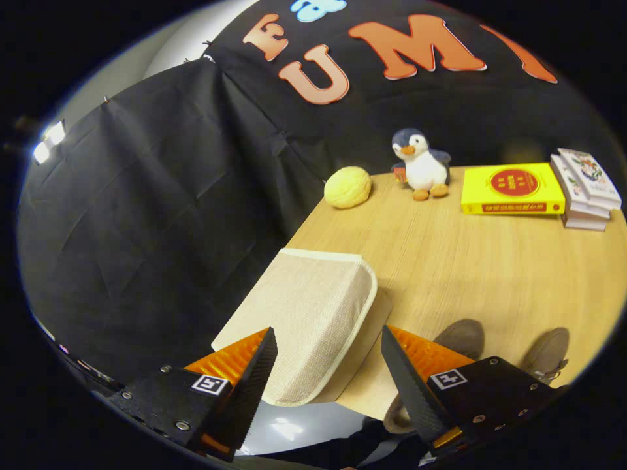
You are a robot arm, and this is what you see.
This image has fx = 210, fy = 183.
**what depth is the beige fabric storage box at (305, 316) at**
roughly 250 millimeters

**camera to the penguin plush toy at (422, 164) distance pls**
roughly 510 millimeters

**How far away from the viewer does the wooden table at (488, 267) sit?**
roughly 300 millimeters

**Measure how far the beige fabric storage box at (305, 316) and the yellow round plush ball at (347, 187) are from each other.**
roughly 511 millimeters

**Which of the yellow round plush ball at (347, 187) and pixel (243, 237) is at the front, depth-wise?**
the yellow round plush ball at (347, 187)

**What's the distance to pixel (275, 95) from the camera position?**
roughly 840 millimeters

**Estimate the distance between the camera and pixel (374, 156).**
roughly 878 millimeters

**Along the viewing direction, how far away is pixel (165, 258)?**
roughly 765 millimeters

